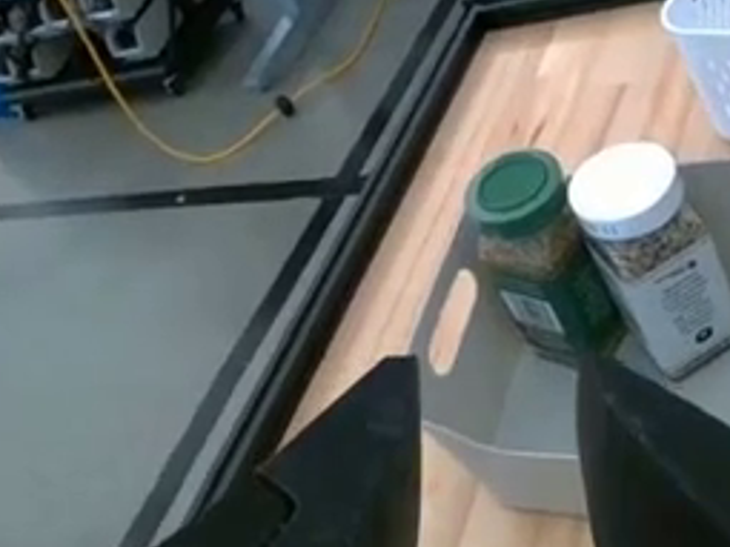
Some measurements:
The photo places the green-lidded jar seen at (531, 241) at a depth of 40 centimetres.
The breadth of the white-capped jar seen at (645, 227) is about 4 centimetres.
